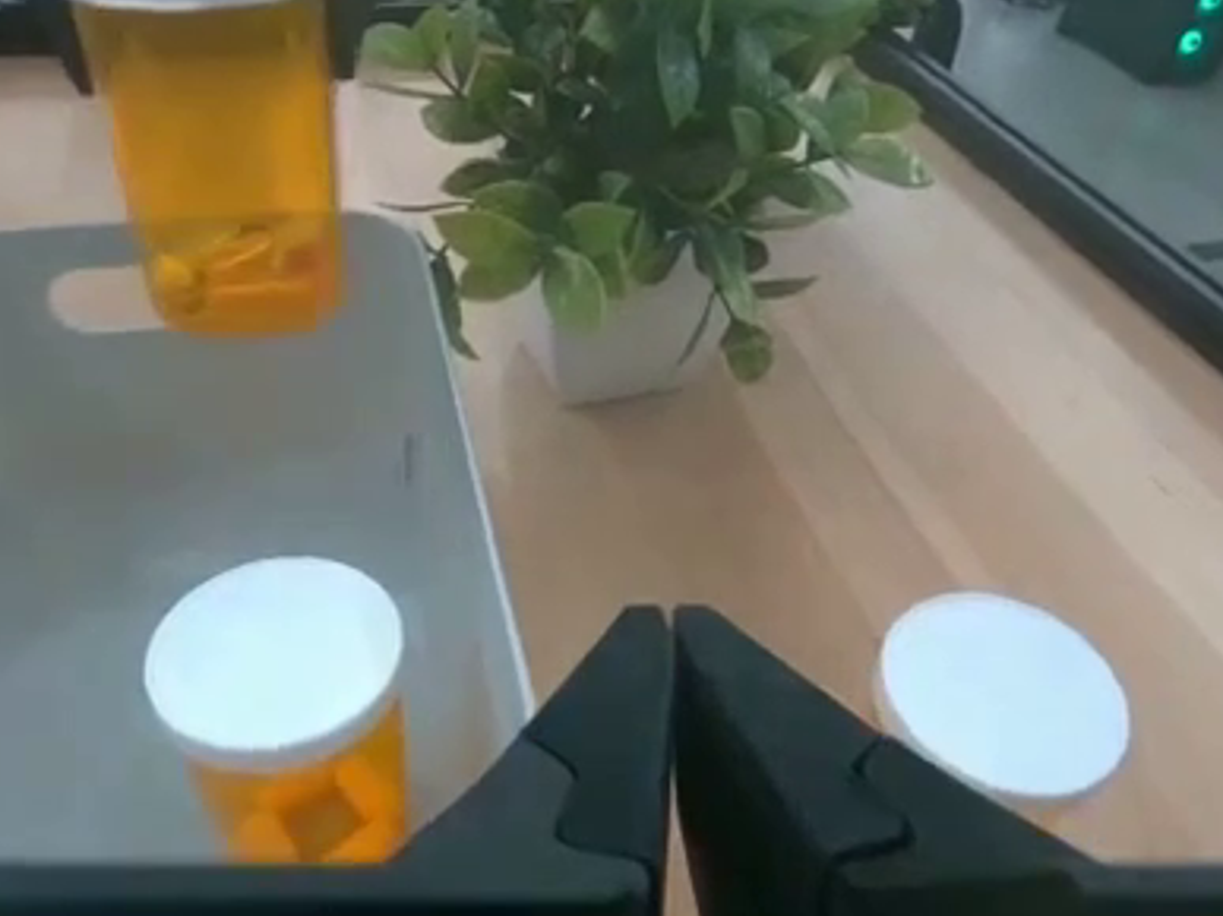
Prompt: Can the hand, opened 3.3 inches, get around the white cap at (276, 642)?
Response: Yes.

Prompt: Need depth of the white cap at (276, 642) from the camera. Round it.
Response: 8 inches.

